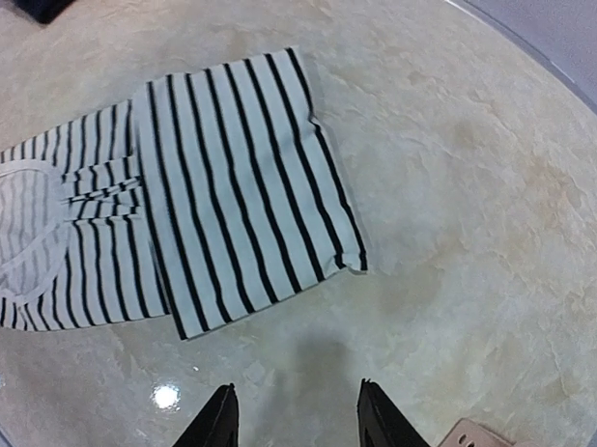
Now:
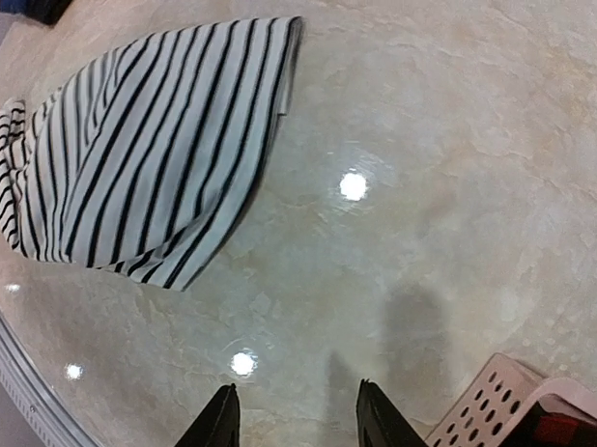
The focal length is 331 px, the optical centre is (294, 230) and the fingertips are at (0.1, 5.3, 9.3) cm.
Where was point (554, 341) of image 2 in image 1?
[509, 407]
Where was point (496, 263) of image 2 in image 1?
[468, 344]
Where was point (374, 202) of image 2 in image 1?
[371, 287]
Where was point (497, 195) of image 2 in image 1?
[475, 287]
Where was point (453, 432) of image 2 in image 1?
out of view
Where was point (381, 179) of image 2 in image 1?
[379, 266]
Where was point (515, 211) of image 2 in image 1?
[488, 301]
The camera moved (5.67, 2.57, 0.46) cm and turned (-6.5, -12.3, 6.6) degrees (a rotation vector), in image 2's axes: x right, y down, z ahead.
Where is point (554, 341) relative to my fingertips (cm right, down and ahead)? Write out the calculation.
Match in image 1: (509, 407)
Lens distortion: too large to triangulate
Depth ≈ 18.2 cm
Right of the camera ≈ 19.2 cm
Down from the camera ≈ 8.2 cm
Offset = (right, down, depth) - fingertips = (19.2, 8.2, 18.2) - (0.1, 5.3, 9.3) = (19.1, 2.9, 8.9) cm
Would the fingertips close on that exact spot? no
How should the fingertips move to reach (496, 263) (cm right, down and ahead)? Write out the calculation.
Match in image 1: (468, 344)
Lens distortion: too large to triangulate
Depth ≈ 19.8 cm
Right of the camera ≈ 13.9 cm
Down from the camera ≈ 2.2 cm
Offset = (right, down, depth) - fingertips = (13.9, 2.2, 19.8) - (0.1, 5.3, 9.3) = (13.8, -3.1, 10.5) cm
Would the fingertips close on that exact spot? no
